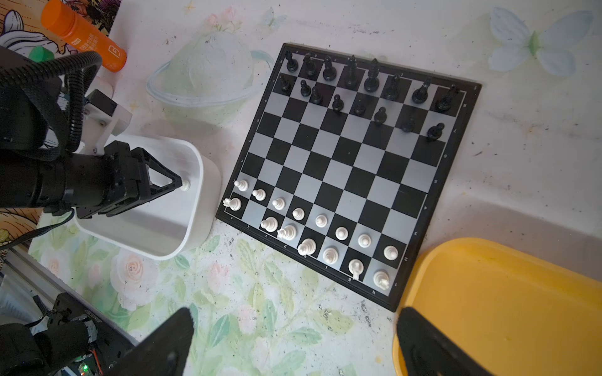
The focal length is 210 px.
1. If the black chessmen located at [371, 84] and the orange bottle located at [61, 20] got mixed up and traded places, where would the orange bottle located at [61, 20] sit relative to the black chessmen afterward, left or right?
right
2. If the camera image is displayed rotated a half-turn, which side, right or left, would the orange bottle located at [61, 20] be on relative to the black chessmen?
right
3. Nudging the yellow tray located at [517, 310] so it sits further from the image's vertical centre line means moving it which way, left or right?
right
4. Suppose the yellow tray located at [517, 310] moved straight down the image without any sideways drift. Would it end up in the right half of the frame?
yes
